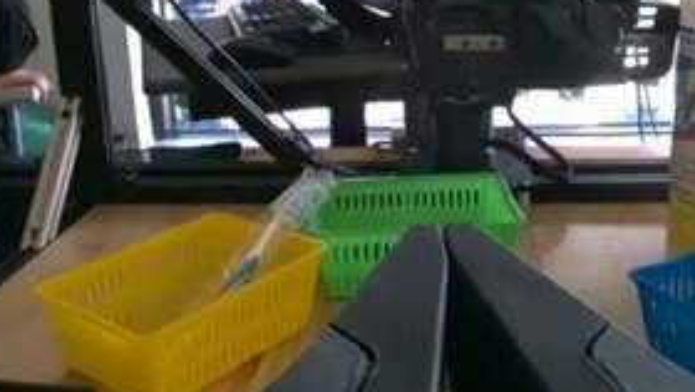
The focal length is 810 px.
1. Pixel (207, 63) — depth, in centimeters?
74.9cm
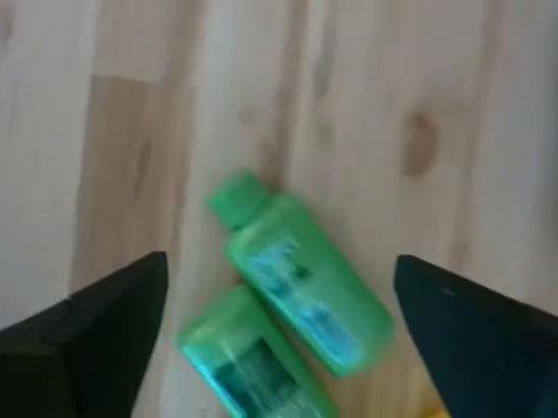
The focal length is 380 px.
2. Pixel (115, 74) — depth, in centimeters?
15.0cm
